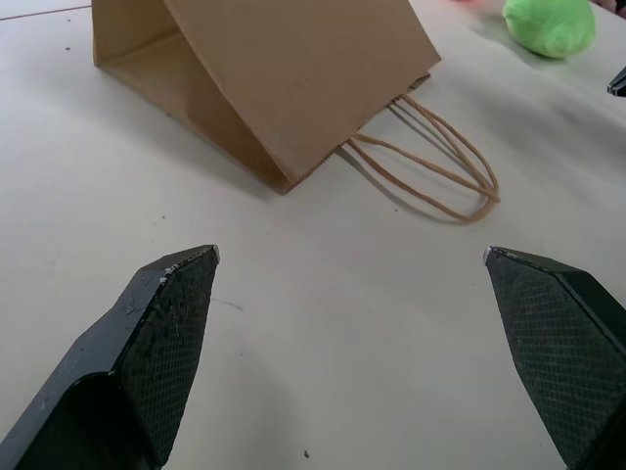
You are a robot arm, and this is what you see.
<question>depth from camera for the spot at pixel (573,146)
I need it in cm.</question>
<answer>roughly 30.1 centimetres</answer>
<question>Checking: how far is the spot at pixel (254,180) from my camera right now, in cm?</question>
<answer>roughly 20.9 centimetres</answer>
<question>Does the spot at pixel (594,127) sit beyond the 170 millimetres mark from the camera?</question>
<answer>yes</answer>
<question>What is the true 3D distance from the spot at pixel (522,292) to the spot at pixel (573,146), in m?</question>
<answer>roughly 0.283 metres</answer>
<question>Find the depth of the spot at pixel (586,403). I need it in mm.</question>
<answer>roughly 64 millimetres</answer>
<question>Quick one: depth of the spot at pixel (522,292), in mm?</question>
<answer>roughly 85 millimetres</answer>
